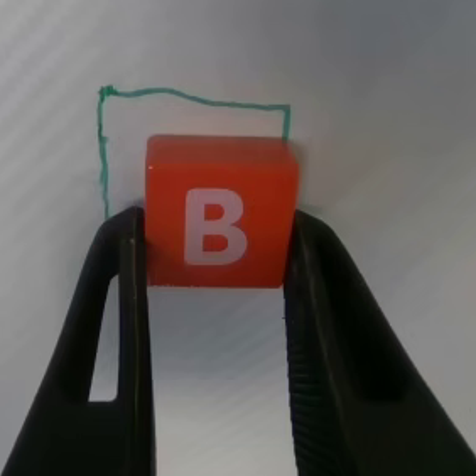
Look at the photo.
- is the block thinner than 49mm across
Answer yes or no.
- Yes
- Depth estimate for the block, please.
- 106mm
